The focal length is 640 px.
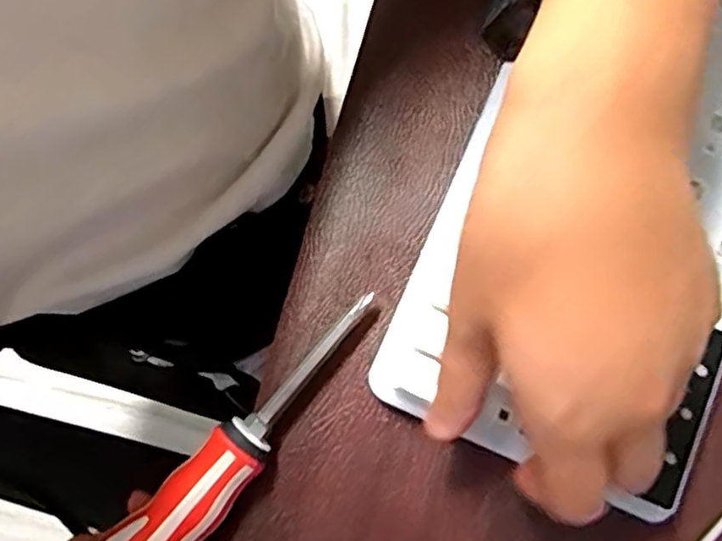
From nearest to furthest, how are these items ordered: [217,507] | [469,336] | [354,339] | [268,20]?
[469,336] → [217,507] → [354,339] → [268,20]

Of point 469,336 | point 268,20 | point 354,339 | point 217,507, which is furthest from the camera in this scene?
point 268,20

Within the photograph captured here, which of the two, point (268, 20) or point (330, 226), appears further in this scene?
point (268, 20)

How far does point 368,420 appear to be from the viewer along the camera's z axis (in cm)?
27.7

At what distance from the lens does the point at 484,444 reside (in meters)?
0.265

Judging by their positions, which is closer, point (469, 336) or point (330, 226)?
point (469, 336)

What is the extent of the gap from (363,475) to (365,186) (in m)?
0.126

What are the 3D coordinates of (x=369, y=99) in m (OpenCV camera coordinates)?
(0.004, -0.082, 0.305)

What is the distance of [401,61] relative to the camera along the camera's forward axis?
306 mm

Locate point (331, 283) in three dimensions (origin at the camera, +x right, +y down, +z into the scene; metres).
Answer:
(-0.013, 0.005, 0.288)

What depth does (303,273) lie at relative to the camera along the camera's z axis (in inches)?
11.41

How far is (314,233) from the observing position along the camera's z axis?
0.293 metres

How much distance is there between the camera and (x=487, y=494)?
267 mm

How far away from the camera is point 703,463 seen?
268 mm

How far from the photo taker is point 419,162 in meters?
0.295

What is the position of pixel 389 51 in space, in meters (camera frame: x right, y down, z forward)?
(0.014, -0.107, 0.309)

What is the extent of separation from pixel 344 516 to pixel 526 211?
160 millimetres

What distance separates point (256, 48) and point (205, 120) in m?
0.051

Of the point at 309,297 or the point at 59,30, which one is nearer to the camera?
the point at 59,30

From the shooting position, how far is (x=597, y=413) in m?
0.179

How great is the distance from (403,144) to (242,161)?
0.102m

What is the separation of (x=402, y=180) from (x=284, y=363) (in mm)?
98
